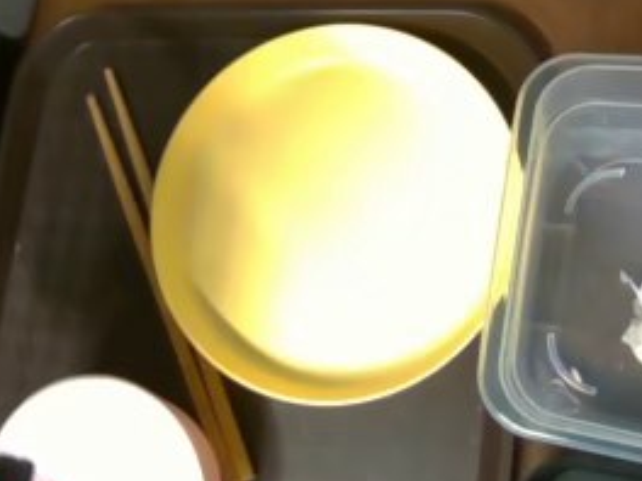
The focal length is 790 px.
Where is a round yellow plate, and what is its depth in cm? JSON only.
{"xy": [327, 195], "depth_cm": 40.0}
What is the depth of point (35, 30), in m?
0.48
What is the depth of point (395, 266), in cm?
38.2
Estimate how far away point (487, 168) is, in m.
0.38
